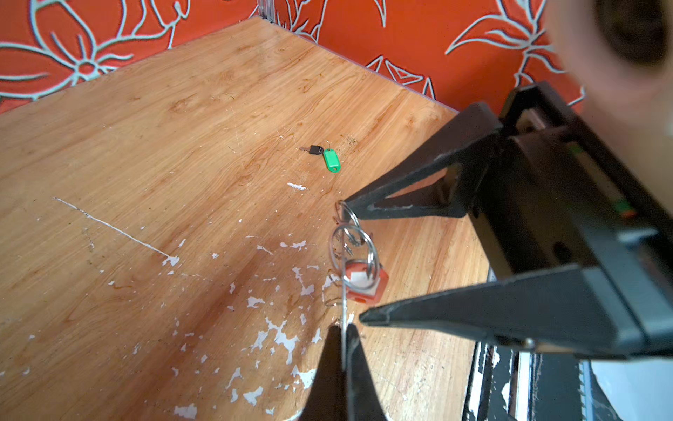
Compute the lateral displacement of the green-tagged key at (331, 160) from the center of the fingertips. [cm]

1.5 centimetres left

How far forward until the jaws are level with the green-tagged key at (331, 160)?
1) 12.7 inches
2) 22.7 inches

1

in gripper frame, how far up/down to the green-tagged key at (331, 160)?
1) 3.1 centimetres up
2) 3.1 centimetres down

2

